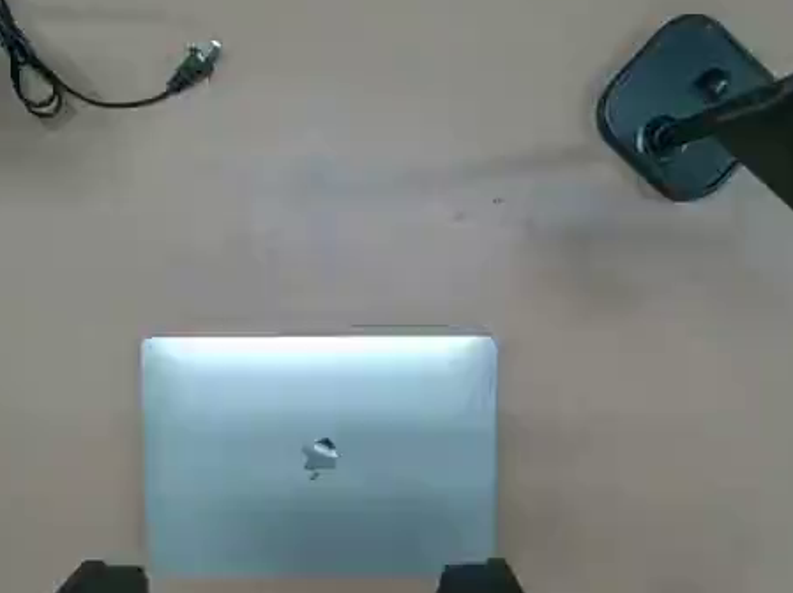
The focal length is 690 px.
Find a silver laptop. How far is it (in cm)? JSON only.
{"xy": [338, 454], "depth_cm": 59.2}
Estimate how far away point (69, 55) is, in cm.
56.7
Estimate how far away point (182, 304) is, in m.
0.59
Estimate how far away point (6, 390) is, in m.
0.60
